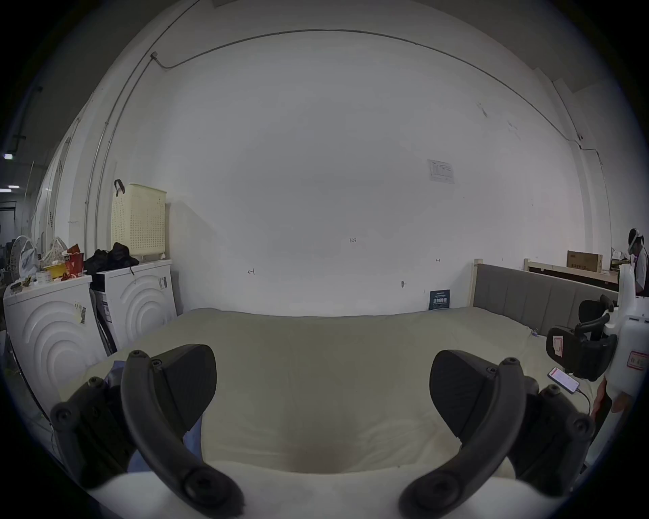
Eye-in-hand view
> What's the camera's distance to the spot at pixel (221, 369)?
approximately 55.0 cm
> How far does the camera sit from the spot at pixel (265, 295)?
approximately 118.3 cm
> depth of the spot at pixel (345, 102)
approximately 106.5 cm
